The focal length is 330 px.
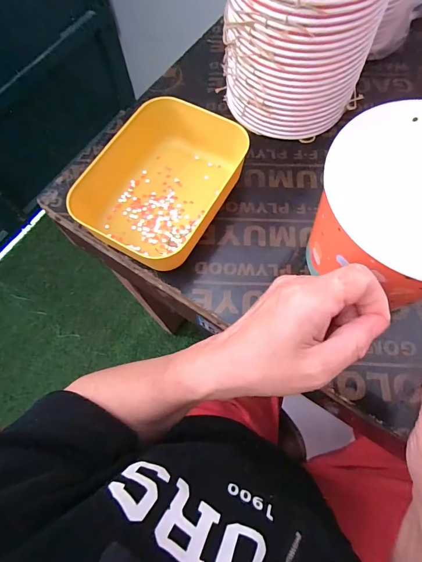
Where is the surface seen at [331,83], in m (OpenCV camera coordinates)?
(0.136, -0.224, 0.378)

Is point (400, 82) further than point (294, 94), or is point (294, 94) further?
point (400, 82)

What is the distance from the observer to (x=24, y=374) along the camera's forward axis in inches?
46.85

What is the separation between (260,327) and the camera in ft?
0.681

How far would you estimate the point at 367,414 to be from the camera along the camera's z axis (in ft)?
1.048

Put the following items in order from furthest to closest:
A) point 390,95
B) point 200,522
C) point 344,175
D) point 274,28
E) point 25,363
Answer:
point 25,363
point 390,95
point 274,28
point 344,175
point 200,522

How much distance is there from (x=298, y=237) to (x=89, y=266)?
117.2 cm

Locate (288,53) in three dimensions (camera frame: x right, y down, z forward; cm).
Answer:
(7.9, -23.3, 34.2)

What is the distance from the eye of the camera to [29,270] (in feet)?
4.536

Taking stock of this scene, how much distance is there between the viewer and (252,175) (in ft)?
1.396

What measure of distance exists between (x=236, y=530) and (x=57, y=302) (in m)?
1.235

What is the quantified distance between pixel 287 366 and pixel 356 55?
366 millimetres

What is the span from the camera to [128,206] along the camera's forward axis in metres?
0.410

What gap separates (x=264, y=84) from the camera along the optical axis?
15.03 inches

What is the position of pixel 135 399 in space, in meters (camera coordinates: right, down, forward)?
(-0.064, 0.100, 0.281)

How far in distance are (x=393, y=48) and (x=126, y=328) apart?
1.053 meters

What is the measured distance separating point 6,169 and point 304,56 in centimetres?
122.8

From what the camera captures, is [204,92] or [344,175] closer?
[344,175]

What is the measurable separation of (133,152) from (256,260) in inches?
7.94

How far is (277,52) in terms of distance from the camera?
1.128 ft

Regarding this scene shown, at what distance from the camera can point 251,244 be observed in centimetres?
38.8

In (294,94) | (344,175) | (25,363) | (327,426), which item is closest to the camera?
(344,175)

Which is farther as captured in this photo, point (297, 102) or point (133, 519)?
point (297, 102)
